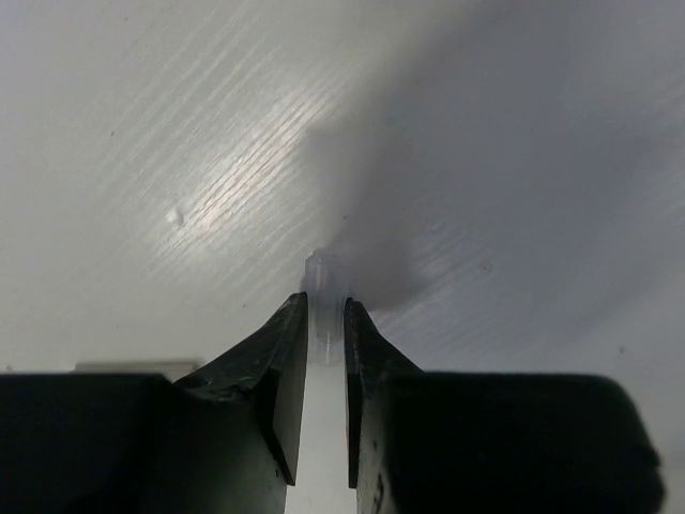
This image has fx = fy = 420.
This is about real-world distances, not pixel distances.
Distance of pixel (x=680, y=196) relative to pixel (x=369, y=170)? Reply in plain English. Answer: The distance is about 9.6 cm.
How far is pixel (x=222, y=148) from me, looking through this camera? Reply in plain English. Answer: About 13.3 cm from the camera.
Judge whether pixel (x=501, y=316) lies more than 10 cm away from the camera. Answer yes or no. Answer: Yes.
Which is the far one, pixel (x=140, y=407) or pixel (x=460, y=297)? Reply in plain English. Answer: Pixel (x=460, y=297).
